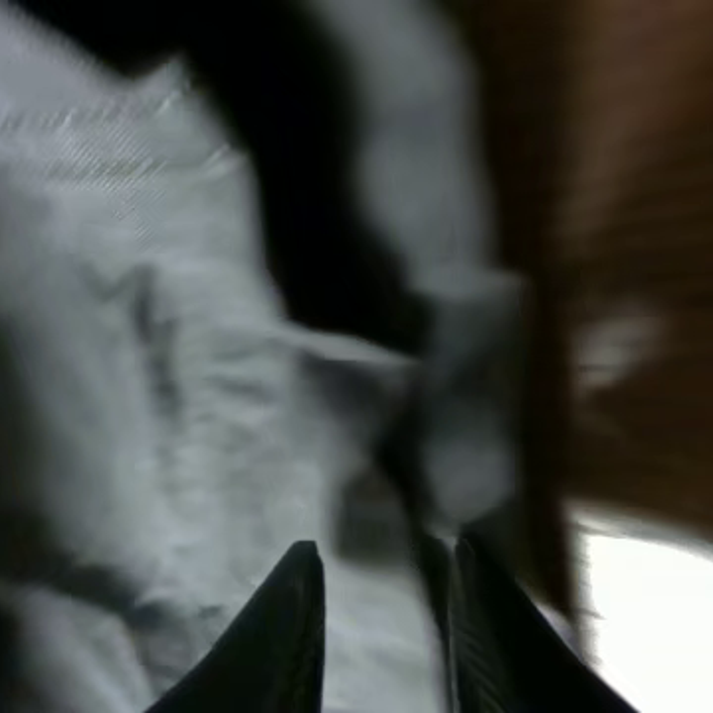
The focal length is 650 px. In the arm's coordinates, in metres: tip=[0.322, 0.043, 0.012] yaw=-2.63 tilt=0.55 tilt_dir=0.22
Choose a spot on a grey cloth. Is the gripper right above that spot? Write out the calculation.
Grey cloth: pixel (143, 434)
Where the gripper would land: (435, 531)
Offset right in the image ≈ -0.072 m
Offset up in the image ≈ 0.003 m
Image right, in the arm's axes = (cos(yaw), sin(yaw)) = (cos(-2.63), sin(-2.63)) = (-0.872, -0.490)
Image up, in the arm's axes = (-sin(yaw), cos(yaw)) = (0.490, -0.872)
Move = offset right × image right + offset up × image up = -0.072 × (-0.872, -0.490) + 0.003 × (0.490, -0.872) = (0.064, 0.033) m
Goal = tip + move = (0.322, 0.043) + (0.064, 0.033) = (0.386, 0.076) m
Distance to move = √(0.064² + 0.033²) = 0.072 m
Lined up (within 0.02 m)? 0.072 ≥ 0.02, so no
